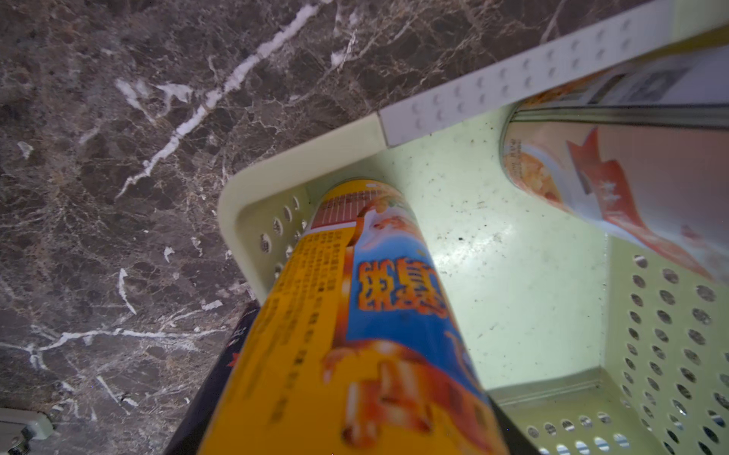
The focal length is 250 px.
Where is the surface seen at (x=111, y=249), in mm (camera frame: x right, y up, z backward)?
(-180, -16, -186)

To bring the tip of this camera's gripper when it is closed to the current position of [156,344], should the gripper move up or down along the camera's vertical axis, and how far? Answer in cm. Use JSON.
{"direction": "down", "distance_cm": 4.5}

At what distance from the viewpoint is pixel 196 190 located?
16.9 cm

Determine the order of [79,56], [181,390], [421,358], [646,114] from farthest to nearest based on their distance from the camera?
[181,390] > [79,56] > [646,114] > [421,358]

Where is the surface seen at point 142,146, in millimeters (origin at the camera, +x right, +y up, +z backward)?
(-134, 47, -159)

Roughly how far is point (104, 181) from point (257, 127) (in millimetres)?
110

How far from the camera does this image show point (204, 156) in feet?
0.53

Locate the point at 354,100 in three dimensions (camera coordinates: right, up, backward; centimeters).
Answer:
(-0.2, 6.8, -14.8)

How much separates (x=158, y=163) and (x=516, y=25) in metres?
0.22

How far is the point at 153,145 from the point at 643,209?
0.23m

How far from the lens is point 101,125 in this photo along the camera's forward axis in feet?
0.51

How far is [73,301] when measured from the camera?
0.20 m

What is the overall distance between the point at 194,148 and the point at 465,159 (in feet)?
0.56

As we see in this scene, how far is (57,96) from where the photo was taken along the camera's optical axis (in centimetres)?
14.8

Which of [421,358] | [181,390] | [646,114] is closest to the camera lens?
[421,358]

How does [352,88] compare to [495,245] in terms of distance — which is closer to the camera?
[352,88]

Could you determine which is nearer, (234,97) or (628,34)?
(628,34)

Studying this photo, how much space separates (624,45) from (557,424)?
0.28 meters

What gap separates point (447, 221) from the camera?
172 mm

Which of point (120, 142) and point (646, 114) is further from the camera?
point (120, 142)

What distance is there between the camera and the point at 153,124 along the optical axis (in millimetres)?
154

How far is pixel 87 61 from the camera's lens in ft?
0.47

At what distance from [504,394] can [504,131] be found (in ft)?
0.73

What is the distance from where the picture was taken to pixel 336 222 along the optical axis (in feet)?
0.35

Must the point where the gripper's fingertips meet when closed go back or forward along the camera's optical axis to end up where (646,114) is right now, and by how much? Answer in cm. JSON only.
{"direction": "back", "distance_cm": 1.9}

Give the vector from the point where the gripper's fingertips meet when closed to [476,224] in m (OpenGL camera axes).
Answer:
(0.080, 0.052, -0.078)

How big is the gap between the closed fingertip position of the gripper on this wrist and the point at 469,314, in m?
0.14
